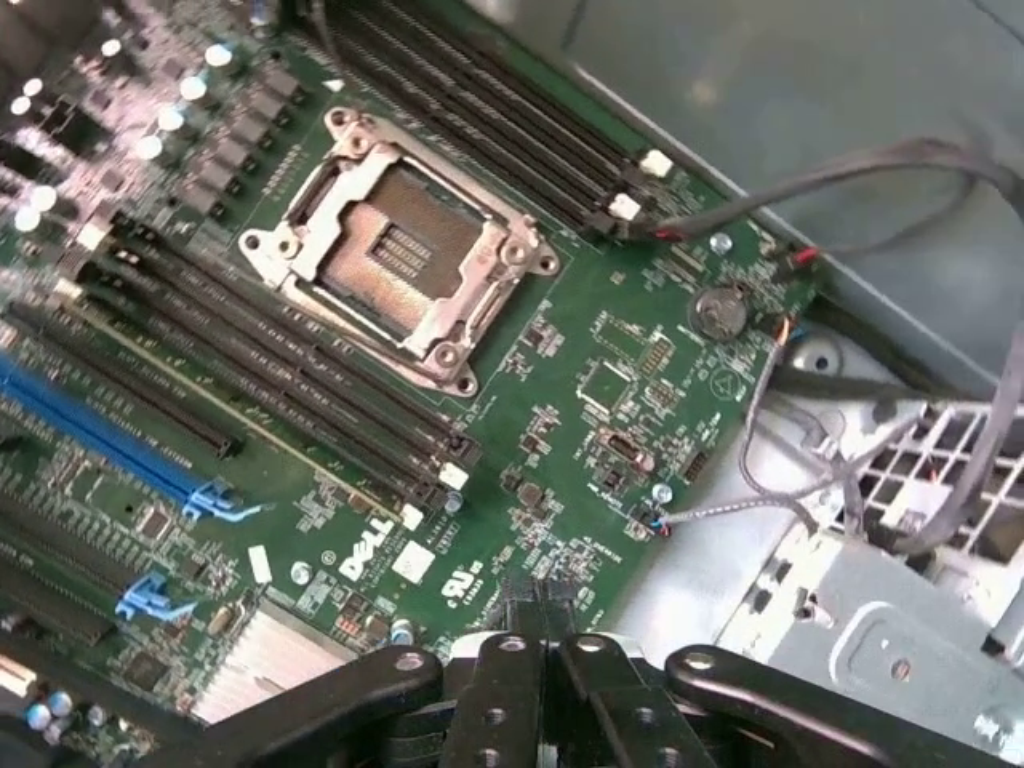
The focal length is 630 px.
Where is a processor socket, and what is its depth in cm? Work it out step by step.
Pixel: (389, 247)
Edges: (303, 186), (495, 316)
Size in pixels = √((495 - 303)² + (316 - 186)²) = 232 px
True size ≈ 8.4 cm
Depth = focal length × true size / size in pixels = 630 × 8.4 / 232 = 22.8 cm
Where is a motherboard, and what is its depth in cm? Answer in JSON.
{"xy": [346, 375], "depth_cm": 23.2}
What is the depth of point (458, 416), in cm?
24.0
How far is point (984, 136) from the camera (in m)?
0.156
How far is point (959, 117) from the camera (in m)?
0.156
